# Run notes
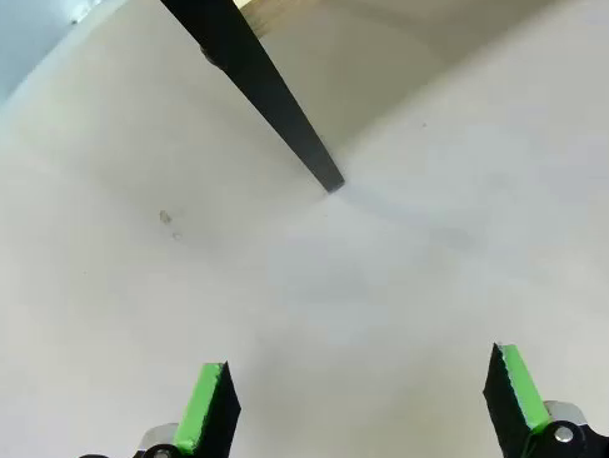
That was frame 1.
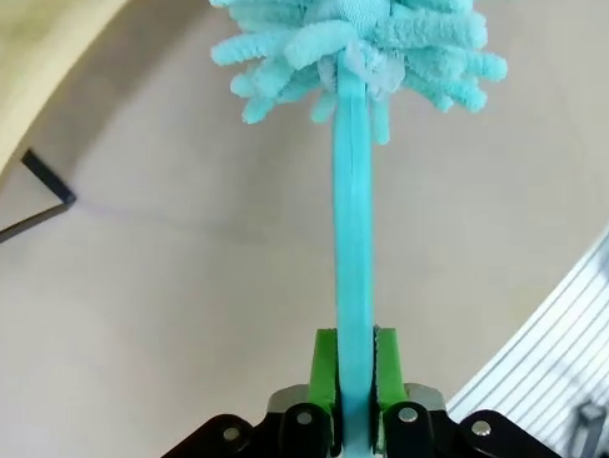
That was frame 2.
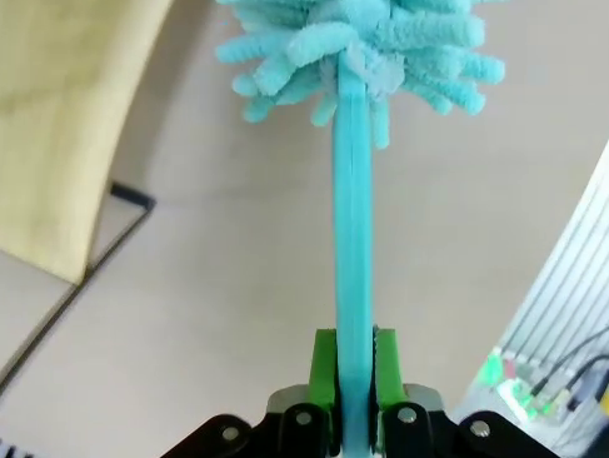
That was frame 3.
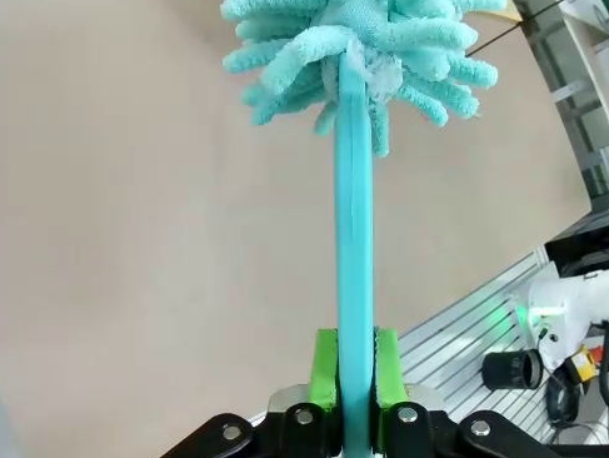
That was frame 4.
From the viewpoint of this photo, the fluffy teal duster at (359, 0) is 11.2 cm away.
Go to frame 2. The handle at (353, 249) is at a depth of 11.5 cm.
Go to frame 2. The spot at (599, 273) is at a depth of 55.8 cm.
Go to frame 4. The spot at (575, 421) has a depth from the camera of 93.6 cm.
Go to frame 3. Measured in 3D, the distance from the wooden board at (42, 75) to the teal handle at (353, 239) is 18.3 cm.
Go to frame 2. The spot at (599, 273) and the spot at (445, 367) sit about 34.2 cm from each other.
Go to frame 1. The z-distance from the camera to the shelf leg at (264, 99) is 12.4 cm.
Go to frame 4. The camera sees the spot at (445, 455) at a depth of 9.1 cm.
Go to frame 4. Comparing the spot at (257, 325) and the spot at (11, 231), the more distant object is the spot at (257, 325).
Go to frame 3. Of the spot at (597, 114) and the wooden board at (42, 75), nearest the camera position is the wooden board at (42, 75).
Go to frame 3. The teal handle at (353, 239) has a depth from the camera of 11.5 cm.
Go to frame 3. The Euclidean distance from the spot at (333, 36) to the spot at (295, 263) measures 31.5 cm.
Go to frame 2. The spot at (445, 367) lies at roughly 39.7 cm from the camera.
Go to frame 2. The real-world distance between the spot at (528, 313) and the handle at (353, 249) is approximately 35.3 cm.
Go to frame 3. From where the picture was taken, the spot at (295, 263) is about 41.0 cm away.
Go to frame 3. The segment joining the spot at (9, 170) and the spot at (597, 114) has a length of 48.6 cm.
